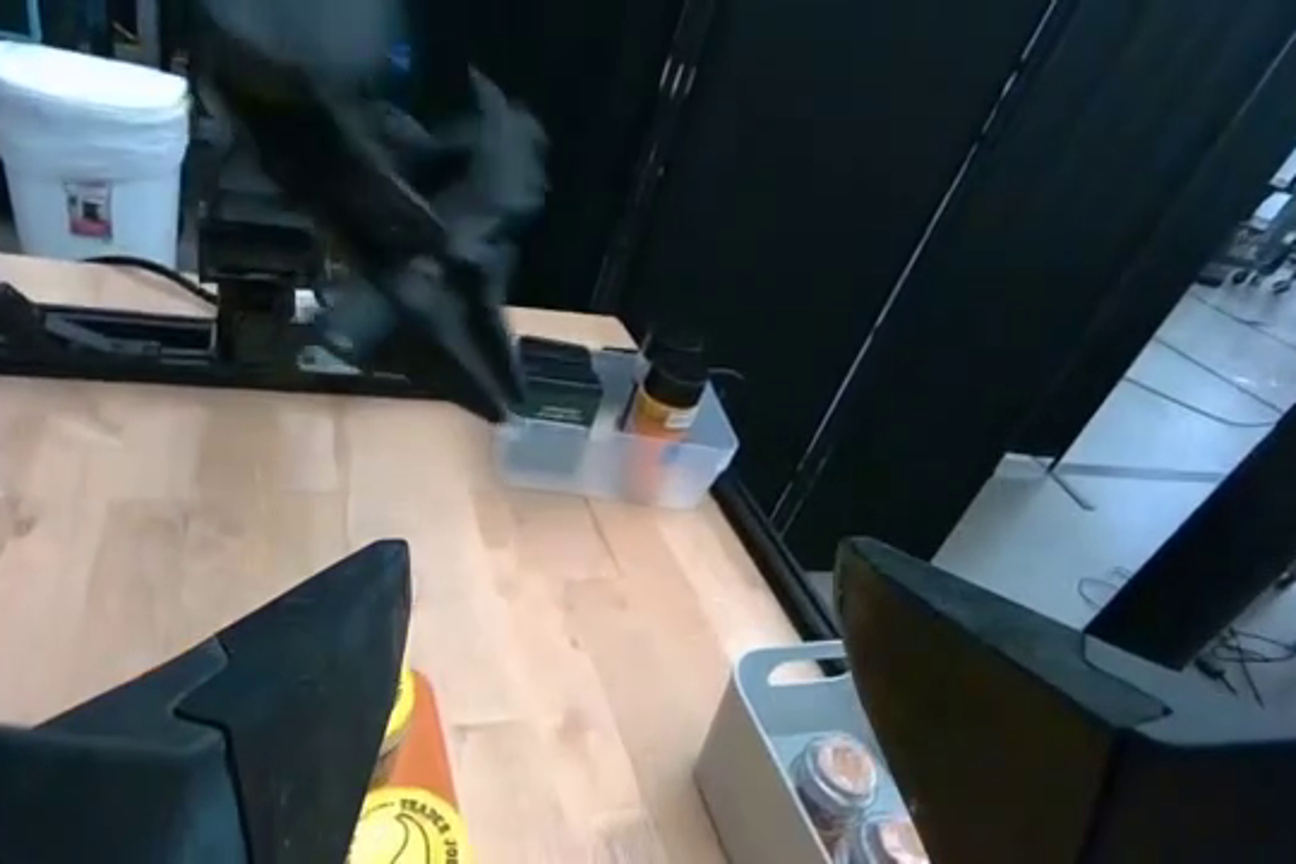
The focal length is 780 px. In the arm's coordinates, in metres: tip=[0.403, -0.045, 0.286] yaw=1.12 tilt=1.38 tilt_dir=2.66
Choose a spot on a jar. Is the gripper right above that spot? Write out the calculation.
Jar: at (836, 776)
Spot straight below the gripper: below the image
Offset right in the image ≈ 0.178 m
Offset up in the image ≈ 0.152 m
Image right, in the arm's axes = (cos(yaw), sin(yaw)) = (cos(1.12), sin(1.12)) = (0.436, 0.900)
Image up, in the arm's axes = (-sin(yaw), cos(yaw)) = (-0.900, 0.436)
Move = offset right × image right + offset up × image up = 0.178 × (0.436, 0.900) + 0.152 × (-0.900, 0.436) = (-0.059, 0.226) m
Goal = tip + move = (0.403, -0.045) + (-0.059, 0.226) = (0.344, 0.181) m
Length of the move = √((-0.059)² + 0.226²) = 0.234 m
Lined up (within 0.02 m)? 0.234 ≥ 0.02, so no
